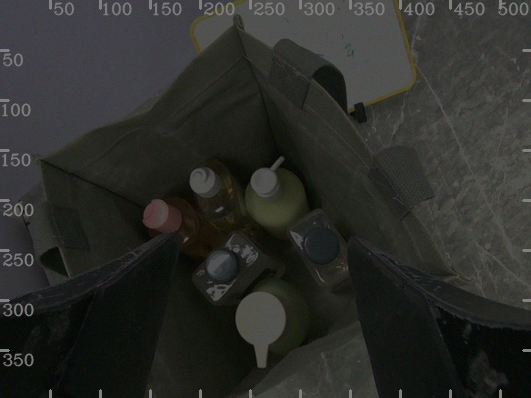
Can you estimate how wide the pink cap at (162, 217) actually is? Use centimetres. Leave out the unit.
4.1

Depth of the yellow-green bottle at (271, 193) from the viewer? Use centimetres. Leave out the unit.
36.1

